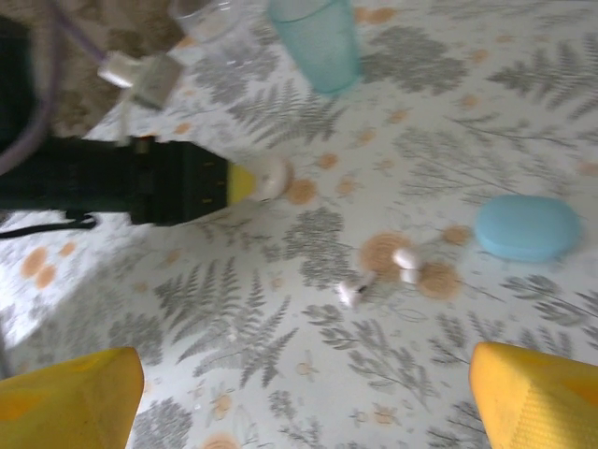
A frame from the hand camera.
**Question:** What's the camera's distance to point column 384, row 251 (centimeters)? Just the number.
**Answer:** 28.7

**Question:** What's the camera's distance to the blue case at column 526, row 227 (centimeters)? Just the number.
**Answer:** 23.0

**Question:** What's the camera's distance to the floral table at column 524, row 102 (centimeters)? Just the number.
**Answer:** 30.4

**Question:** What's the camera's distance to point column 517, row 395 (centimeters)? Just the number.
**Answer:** 7.5

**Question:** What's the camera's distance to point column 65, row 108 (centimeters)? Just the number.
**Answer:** 59.6

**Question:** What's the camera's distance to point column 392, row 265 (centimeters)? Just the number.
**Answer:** 27.9

